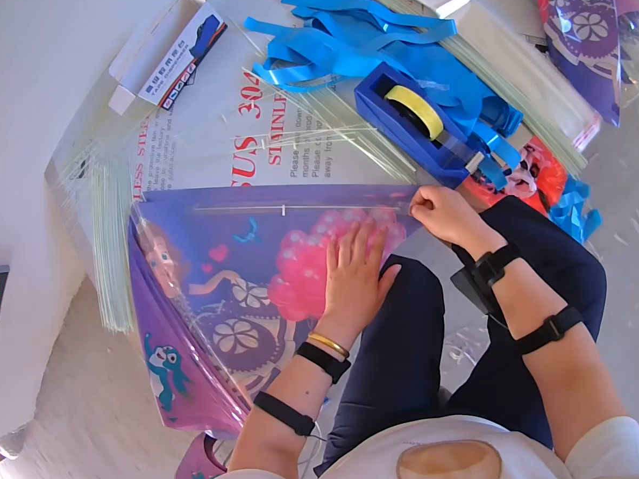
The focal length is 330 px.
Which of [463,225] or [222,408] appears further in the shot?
[222,408]

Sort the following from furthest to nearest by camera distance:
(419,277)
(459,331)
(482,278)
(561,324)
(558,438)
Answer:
(459,331) → (419,277) → (482,278) → (561,324) → (558,438)

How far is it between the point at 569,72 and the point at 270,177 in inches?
22.99

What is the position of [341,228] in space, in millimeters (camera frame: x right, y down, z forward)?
(35, -18, 529)

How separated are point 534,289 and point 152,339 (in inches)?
26.15

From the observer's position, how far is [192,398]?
59.1 cm

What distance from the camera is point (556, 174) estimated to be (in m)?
0.72

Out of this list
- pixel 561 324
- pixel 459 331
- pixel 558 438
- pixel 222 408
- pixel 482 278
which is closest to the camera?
pixel 558 438

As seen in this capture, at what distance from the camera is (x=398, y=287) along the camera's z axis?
1.579ft

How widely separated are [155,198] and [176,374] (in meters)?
0.35

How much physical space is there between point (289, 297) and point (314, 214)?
146 millimetres

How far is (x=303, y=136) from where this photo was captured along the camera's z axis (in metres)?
0.54

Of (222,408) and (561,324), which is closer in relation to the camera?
(561,324)

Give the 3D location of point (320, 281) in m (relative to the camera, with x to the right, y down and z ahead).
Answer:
(0.001, 0.069, 0.538)

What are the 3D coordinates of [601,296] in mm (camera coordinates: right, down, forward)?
(381, 79, 326)

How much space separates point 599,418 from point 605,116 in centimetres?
54.1

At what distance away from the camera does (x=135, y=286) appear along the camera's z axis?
60.3cm

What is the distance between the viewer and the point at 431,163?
446mm

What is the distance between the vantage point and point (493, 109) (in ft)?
1.52

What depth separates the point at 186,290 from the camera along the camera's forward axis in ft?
1.88

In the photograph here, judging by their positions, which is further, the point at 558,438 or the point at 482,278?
the point at 482,278

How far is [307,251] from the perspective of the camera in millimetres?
542

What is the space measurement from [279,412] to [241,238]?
30.1 centimetres
